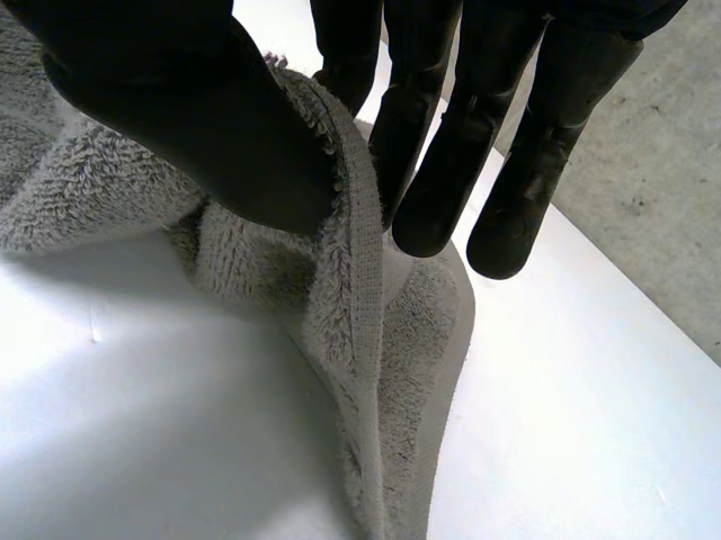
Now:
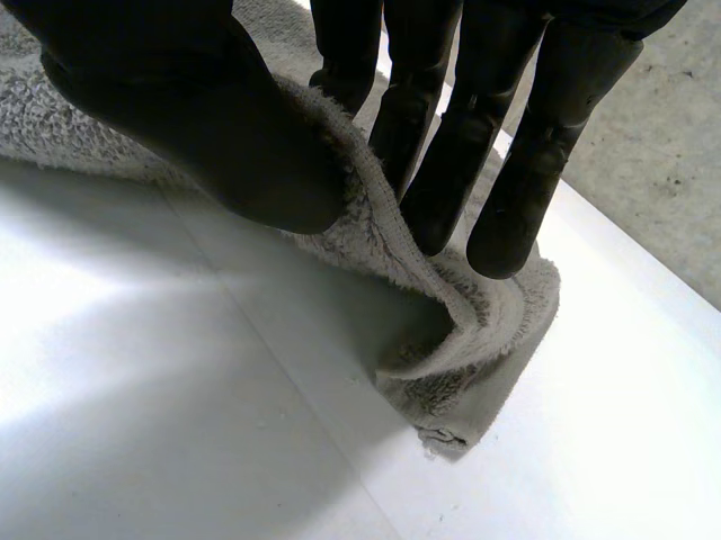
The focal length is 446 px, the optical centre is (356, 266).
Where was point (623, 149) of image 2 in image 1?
[597, 170]
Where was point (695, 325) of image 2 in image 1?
[646, 332]
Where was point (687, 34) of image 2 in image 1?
[656, 73]
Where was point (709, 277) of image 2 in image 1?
[663, 289]
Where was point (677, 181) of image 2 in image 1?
[641, 203]
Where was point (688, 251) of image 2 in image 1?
[648, 265]
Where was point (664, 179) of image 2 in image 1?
[630, 200]
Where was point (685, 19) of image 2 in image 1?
[655, 60]
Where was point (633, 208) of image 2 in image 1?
[603, 224]
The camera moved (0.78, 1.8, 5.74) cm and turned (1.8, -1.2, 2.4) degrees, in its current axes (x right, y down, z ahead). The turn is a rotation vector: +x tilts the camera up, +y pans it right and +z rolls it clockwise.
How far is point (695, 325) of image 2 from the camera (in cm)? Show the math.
Match in image 1: (646, 332)
Lens distortion: small
Without the rotation = (646, 332) rotated by (-1.8, 1.2, -2.4) degrees = (664, 335)
Parallax in x = 664 - 695 = -31 px
Pixels from centre = 664 - 356 = 308 px
Depth = (focal length * move right - pixels from centre * move ahead) / parallax = (446 * 0.78 - 308 * 5.74) / (-31) = (347.88 - 1767.92) / (-31) = -1420.04 / (-31) = 45.8 cm
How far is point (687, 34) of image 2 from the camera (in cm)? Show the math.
Match in image 1: (656, 73)
Lens distortion: small
Without the rotation = (656, 73) rotated by (-1.8, 1.2, -2.4) degrees = (657, 74)
Parallax in y = 74 - 34 = 40 px
Pixels from centre = 74 - 266 = -192 px
Depth = (focal length * move down - pixels from centre * move ahead) / parallax = (446 * 1.8 - (-192) * 5.74) / 40 = (802.8 - (-1102.08)) / 40 = 1904.88 / 40 = 47.6 cm
